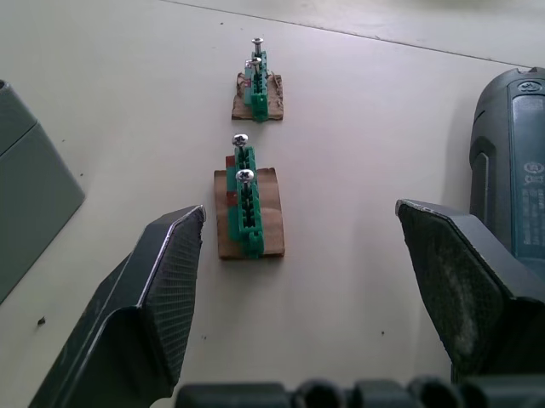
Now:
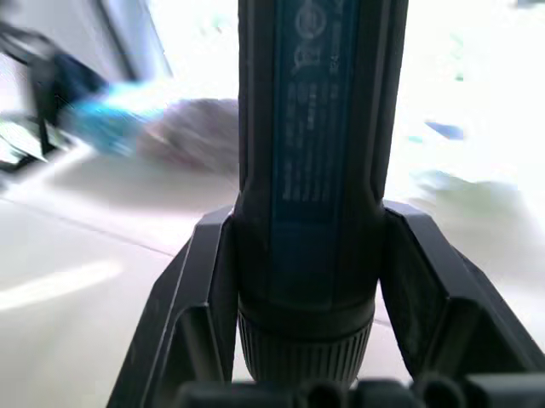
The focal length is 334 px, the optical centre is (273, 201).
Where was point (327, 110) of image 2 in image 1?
moved
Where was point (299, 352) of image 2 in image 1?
moved
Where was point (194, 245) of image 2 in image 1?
on the gripper
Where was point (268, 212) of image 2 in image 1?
moved
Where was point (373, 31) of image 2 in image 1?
moved
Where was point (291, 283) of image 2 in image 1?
moved
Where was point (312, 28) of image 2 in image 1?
moved
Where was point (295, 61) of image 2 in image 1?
moved
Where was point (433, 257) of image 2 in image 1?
on the gripper
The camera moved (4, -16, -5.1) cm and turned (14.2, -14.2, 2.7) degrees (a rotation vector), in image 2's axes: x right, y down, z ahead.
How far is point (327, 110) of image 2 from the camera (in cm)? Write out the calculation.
Same point in image 1: it moved, so can't triangulate
Depth ≈ 6.4 cm
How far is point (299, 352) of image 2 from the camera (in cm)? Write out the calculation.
Same point in image 1: it moved, so can't triangulate
Depth ≈ 8.0 cm
